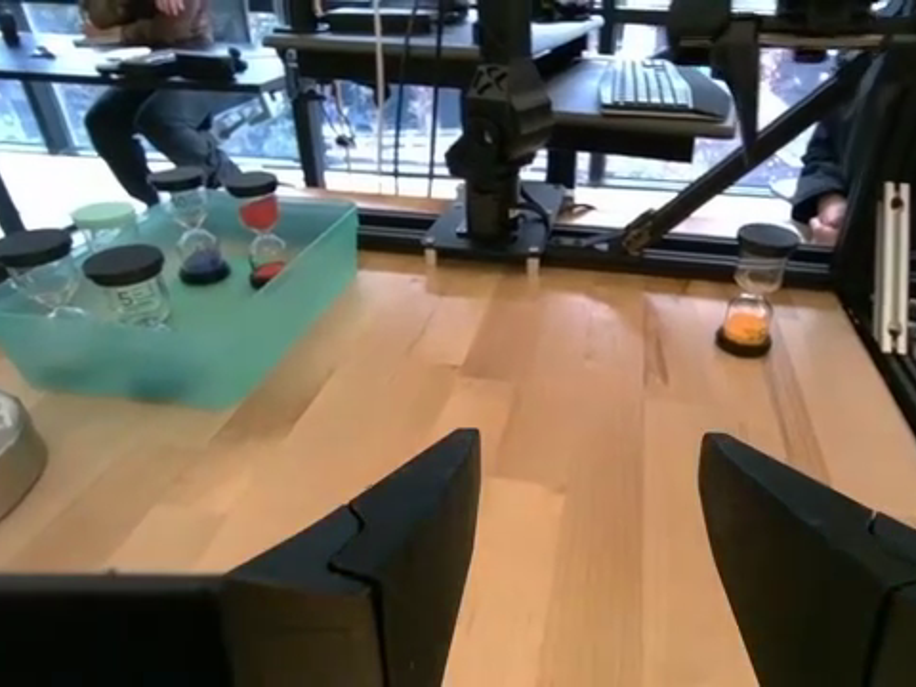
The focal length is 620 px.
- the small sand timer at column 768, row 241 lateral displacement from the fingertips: Right: 0.167 metres
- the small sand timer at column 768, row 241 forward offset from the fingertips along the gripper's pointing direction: 0.368 metres
